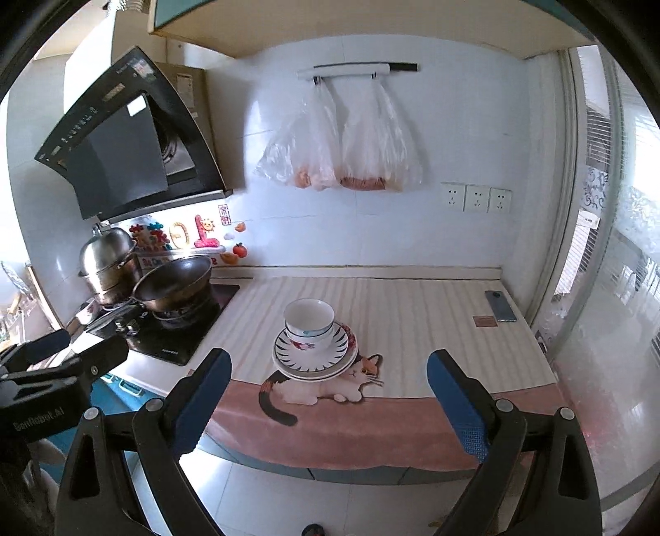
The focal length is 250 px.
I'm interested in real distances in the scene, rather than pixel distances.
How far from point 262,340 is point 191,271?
393mm

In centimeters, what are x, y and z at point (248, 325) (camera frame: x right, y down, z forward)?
(-23.8, 13.9, 73.3)

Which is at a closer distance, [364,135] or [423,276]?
[364,135]

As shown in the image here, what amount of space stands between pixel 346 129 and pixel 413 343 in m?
0.594

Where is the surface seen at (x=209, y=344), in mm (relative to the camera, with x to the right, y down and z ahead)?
(-346, 190, 670)

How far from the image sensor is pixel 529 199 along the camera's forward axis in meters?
0.610

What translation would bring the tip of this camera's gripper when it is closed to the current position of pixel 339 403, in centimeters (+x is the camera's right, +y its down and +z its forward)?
(2.3, 22.7, 36.8)

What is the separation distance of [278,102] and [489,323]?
2.967 feet

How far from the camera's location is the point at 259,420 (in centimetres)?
47.2

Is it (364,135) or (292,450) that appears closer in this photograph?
(292,450)

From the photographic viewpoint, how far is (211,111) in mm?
642

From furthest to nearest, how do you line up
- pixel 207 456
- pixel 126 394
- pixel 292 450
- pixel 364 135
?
1. pixel 207 456
2. pixel 126 394
3. pixel 364 135
4. pixel 292 450

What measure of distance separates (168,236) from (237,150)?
508 millimetres

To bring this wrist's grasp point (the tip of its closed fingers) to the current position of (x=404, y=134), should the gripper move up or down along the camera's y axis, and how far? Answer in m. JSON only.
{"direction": "up", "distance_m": 0.418}

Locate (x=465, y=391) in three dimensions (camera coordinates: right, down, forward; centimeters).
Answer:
(5.1, 4.2, 7.9)

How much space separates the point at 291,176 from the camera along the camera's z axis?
67.1cm

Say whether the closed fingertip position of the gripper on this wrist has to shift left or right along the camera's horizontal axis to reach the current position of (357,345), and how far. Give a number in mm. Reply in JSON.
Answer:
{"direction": "right", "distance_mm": 67}

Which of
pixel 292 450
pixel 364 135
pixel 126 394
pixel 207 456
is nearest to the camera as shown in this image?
pixel 292 450

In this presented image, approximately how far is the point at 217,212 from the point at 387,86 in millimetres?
710

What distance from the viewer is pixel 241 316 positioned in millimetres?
773

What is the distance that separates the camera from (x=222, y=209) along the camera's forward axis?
2.761 feet

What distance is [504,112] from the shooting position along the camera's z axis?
506mm

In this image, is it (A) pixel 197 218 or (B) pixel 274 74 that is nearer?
(B) pixel 274 74

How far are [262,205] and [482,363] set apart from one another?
2.655 feet

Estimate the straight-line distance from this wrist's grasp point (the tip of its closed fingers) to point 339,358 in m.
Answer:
0.459

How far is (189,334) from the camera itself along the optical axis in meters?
0.702

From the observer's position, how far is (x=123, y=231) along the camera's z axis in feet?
2.565
